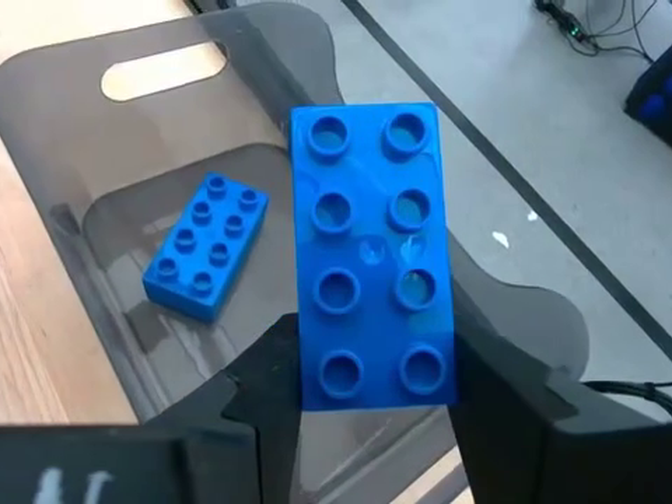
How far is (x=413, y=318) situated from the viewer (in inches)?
3.64

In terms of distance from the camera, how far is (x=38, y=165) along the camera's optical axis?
16.5 centimetres

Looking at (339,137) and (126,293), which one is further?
(126,293)

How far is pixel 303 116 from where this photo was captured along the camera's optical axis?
0.320 feet

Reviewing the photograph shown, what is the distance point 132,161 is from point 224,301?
8.7cm

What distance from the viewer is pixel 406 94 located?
1.64 m

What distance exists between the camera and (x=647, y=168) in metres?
1.74

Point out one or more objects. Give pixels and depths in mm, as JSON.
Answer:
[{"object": "grey bin", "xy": [151, 210], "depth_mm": 221}]

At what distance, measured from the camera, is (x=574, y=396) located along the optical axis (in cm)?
6.6

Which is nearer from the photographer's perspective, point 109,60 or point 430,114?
point 430,114

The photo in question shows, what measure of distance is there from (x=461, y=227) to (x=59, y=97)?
1316 mm

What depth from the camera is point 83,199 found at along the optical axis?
0.21 meters

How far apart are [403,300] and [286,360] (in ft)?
0.09

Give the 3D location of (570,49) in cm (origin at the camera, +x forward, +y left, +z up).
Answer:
(202.2, -102.8, 88.8)

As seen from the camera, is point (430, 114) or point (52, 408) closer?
point (430, 114)

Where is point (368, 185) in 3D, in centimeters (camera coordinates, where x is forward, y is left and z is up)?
(9.6, -0.7, 1.4)

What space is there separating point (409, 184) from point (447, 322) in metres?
0.03

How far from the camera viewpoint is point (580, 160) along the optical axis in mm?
1666
